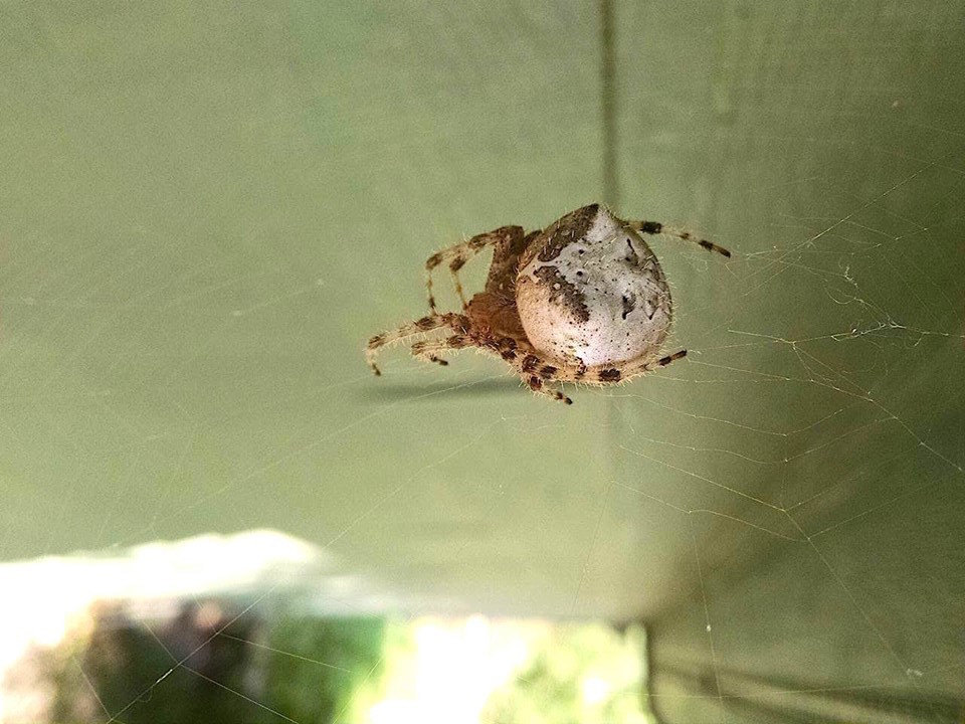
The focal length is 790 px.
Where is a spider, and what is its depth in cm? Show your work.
Pixel: (556, 304)
Edge pixels: (369, 340), (728, 255)
Apparent size = √((728 − 369)² + (340 − 255)²) = 369 px
Physical size ≈ 2.9 cm
Depth = focal length × physical size / apparent size = 790 × 2.9 / 369 = 6.2 cm
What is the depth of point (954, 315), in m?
0.079
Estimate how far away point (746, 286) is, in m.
0.080
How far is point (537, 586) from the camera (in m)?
0.085
